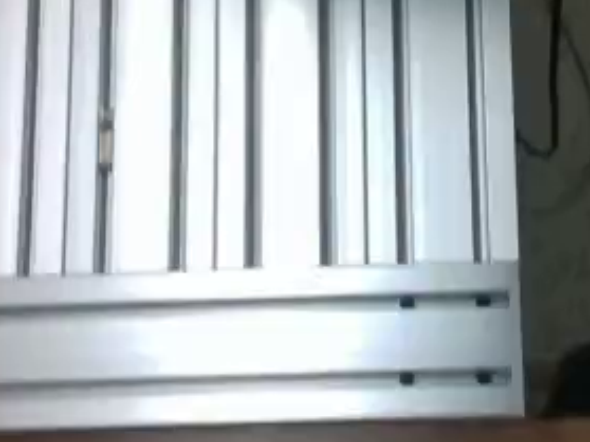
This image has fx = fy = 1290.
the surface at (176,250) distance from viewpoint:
20.4 inches
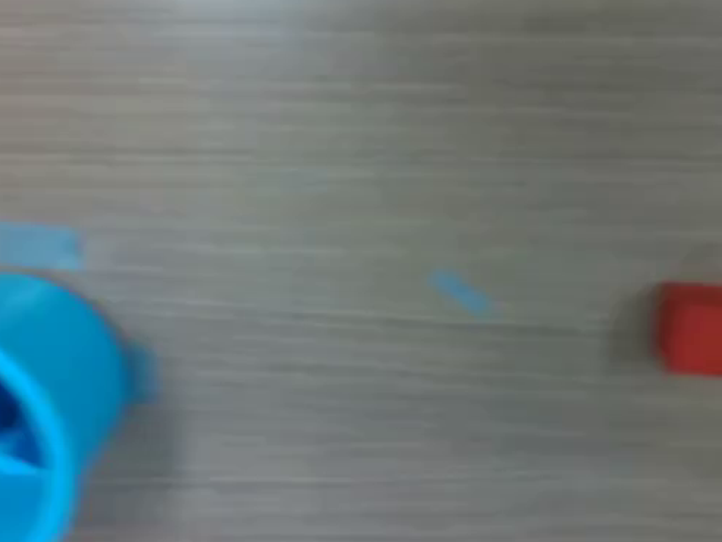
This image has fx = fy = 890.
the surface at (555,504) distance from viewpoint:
14.0 inches
